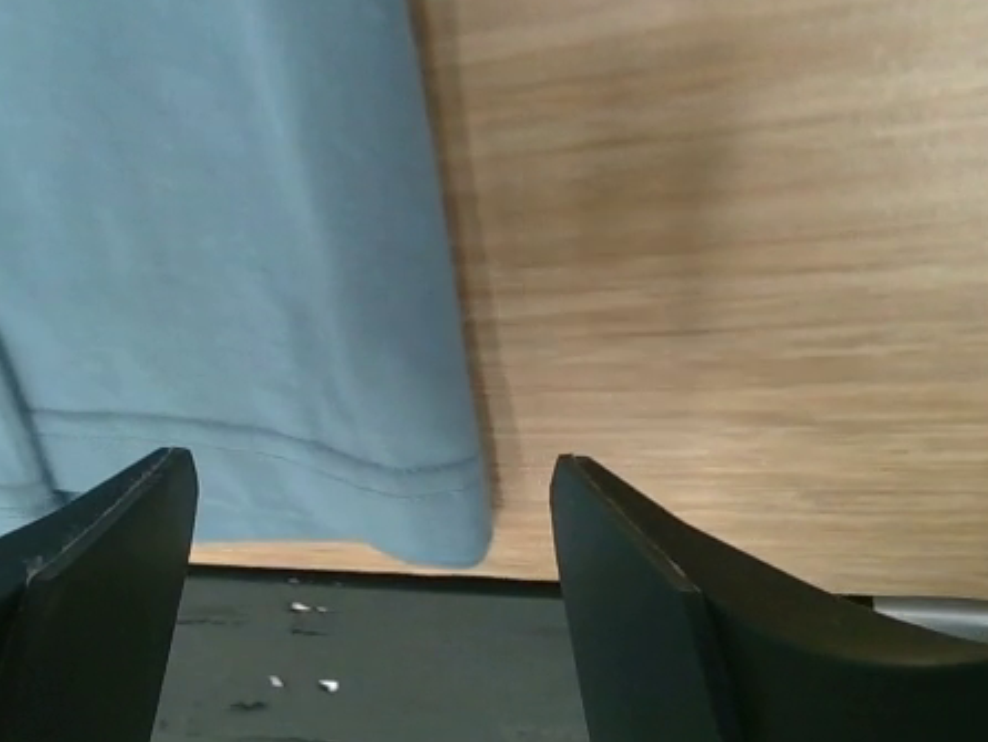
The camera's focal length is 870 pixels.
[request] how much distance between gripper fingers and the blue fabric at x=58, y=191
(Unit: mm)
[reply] 105 mm
